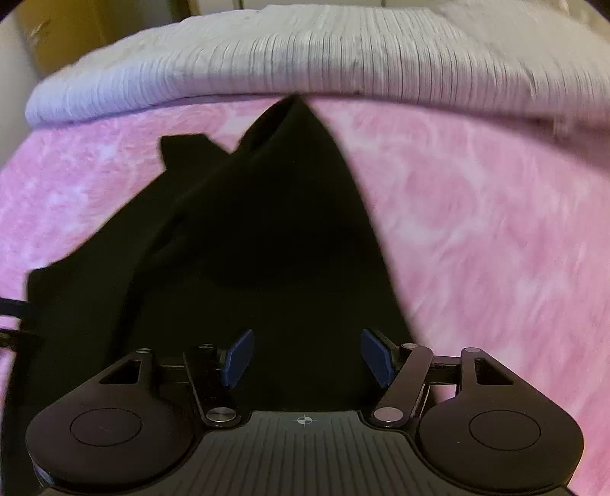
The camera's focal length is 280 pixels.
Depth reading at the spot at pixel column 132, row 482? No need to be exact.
3 centimeters

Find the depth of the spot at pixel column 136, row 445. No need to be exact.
4 centimeters

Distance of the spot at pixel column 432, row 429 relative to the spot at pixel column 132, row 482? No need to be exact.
6 centimeters

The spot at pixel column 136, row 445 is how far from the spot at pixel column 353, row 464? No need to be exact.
4 centimeters

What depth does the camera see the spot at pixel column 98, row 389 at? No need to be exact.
6 centimeters

